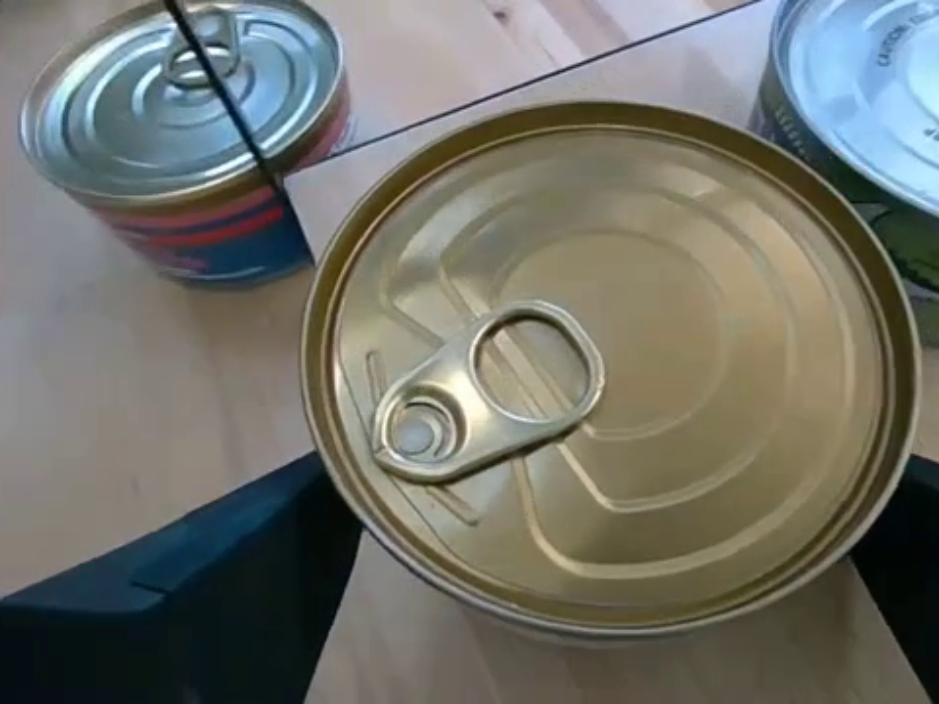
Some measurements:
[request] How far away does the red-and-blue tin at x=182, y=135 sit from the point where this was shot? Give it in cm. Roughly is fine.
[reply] 16
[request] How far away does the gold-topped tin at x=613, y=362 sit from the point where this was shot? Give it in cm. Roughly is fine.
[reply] 9
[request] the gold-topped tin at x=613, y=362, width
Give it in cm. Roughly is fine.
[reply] 8
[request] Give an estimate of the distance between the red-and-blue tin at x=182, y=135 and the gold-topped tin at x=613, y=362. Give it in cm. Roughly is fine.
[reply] 14
